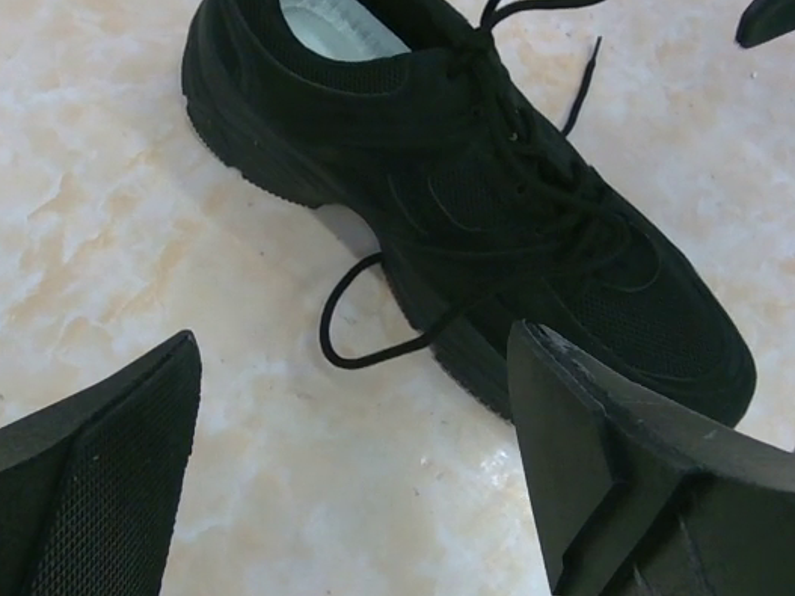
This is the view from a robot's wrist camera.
The lateral offset of the smooth pale insole from the gripper fingertips is 0.011 metres left.
For the fingertips to be even with the shoe @ (358, 103), the arm must advance 0.106 metres.
Moving straight along its axis, the tool tip reaches the level of the smooth pale insole after 0.159 metres.
